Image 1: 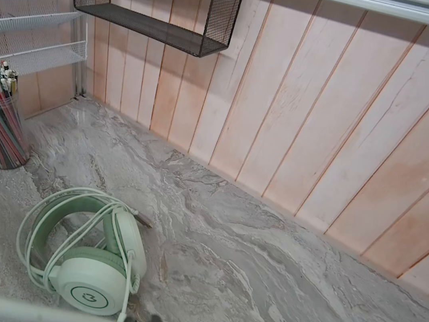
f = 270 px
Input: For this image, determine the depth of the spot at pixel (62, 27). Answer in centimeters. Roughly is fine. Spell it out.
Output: Sixty-six centimetres.
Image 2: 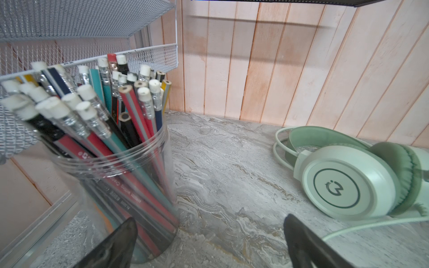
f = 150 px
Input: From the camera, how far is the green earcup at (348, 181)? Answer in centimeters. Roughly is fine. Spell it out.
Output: Nineteen centimetres.
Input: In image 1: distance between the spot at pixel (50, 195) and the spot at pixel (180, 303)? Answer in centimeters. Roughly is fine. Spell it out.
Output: Thirty-one centimetres.
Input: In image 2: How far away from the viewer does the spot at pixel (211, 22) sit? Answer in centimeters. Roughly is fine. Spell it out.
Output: Thirty-eight centimetres.
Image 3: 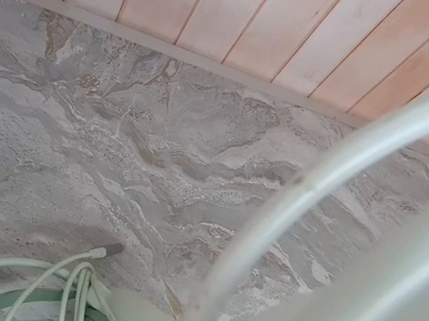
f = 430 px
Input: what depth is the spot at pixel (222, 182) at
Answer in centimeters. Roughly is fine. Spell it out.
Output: Forty-eight centimetres.
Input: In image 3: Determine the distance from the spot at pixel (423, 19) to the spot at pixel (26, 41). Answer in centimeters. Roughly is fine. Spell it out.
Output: Forty-six centimetres.
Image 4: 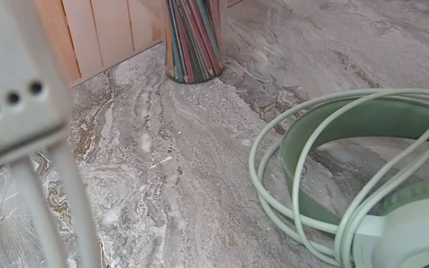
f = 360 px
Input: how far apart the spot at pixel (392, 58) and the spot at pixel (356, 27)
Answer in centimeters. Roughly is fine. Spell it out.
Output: Eight centimetres.
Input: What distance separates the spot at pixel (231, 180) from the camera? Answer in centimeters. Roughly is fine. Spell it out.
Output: Forty centimetres.
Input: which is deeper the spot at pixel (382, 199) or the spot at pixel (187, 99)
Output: The spot at pixel (187, 99).
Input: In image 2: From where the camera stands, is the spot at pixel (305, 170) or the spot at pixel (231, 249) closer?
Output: The spot at pixel (231, 249).
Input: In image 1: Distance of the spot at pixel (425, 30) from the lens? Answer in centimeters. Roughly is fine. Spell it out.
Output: Forty-nine centimetres.
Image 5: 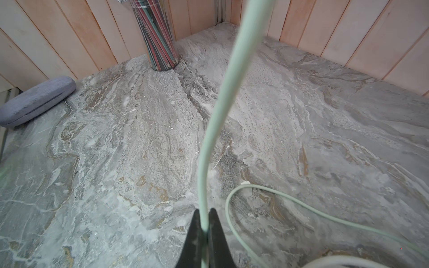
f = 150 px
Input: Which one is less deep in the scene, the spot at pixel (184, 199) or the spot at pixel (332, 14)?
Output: The spot at pixel (184, 199).
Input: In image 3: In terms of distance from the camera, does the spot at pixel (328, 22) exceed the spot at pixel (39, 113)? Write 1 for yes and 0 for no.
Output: 1
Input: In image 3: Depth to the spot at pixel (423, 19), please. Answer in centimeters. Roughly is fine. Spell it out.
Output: Fifty-seven centimetres.
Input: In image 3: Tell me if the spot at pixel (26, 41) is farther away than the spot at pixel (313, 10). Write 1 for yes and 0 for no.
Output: 0
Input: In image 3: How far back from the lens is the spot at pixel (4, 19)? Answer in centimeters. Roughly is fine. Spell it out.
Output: Forty-four centimetres.
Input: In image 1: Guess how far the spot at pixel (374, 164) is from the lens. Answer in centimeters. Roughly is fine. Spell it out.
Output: Fifty-eight centimetres.
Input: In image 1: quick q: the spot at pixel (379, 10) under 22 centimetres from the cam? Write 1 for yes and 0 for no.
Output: 0
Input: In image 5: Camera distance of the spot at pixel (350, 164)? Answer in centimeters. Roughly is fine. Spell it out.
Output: Twenty-two centimetres.
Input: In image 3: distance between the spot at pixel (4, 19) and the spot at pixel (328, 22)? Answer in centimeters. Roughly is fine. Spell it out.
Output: Thirty-seven centimetres.
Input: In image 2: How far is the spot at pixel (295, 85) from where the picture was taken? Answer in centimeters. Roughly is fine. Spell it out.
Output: Forty-one centimetres.
